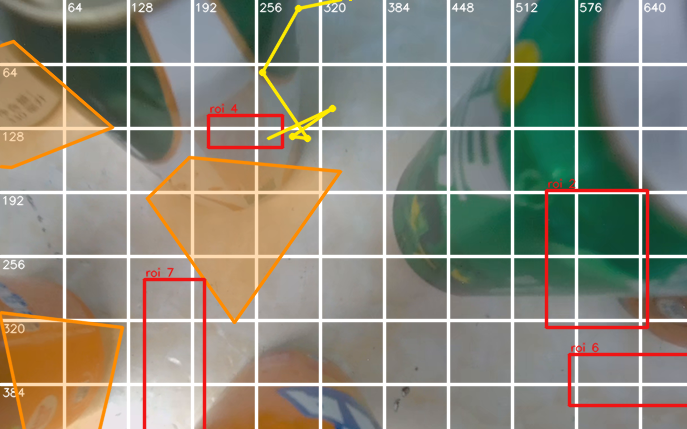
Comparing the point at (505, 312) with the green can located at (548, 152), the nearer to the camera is the green can located at (548, 152).
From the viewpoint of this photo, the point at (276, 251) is 16.5cm away.
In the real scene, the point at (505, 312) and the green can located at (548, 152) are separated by 11.7cm, point to point.
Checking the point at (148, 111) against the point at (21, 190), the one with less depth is the point at (148, 111).
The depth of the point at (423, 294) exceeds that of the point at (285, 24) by 8.3cm.
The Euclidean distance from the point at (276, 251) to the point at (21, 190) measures 11.9cm.
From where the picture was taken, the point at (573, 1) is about 7.3cm away.
